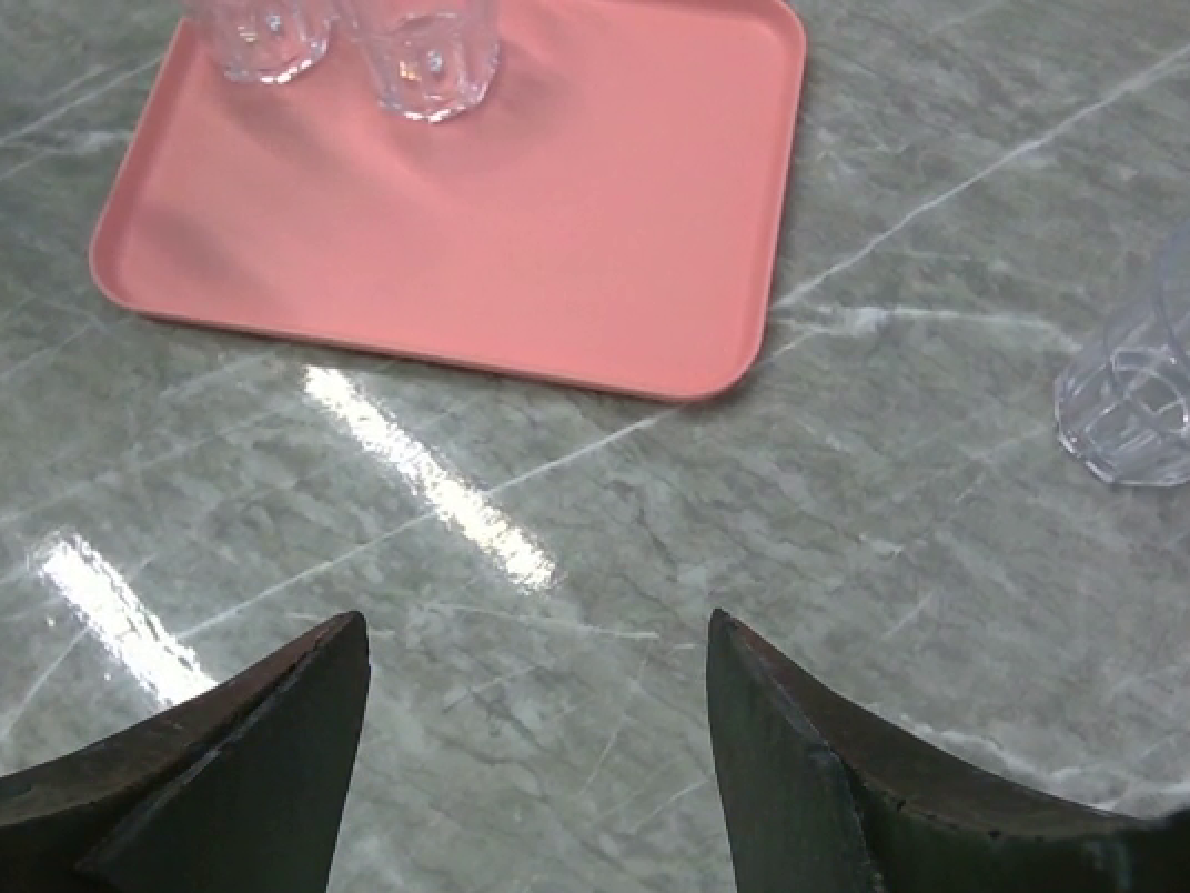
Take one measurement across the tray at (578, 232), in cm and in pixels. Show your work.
True size ≈ 30.9 cm
Edge pixels: (146, 112), (780, 209)
Apparent size = √((780 - 146)² + (209 - 112)²) = 641 px
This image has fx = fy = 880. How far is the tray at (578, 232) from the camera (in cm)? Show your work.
Distance from the camera = focal length × true size / apparent size = 880 × 30.9 / 641 = 42.4 cm
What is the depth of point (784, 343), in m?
0.381
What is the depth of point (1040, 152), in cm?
40.2
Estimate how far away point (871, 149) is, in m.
0.406
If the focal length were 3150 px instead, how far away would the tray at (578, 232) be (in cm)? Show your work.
Distance from the camera = focal length × true size / apparent size = 3150 × 30.9 / 641 = 151.8 cm
